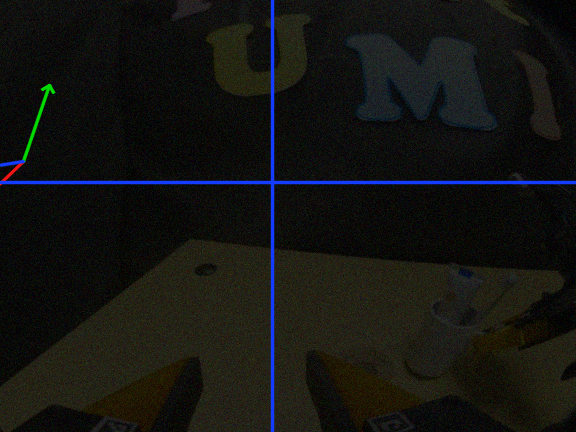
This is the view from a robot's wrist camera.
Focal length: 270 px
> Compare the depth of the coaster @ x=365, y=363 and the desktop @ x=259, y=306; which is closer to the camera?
the coaster
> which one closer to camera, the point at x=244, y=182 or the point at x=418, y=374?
the point at x=418, y=374
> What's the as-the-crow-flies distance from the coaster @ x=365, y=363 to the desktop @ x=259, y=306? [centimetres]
about 25.6 cm
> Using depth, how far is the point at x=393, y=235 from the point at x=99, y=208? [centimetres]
about 103.6 cm
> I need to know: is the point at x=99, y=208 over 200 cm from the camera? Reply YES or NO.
NO
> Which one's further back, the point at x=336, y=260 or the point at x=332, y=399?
the point at x=336, y=260
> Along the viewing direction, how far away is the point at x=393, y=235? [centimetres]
about 73.0 cm
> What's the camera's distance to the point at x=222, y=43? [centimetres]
about 67.9 cm
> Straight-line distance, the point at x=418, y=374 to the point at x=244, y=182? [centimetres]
about 73.3 cm
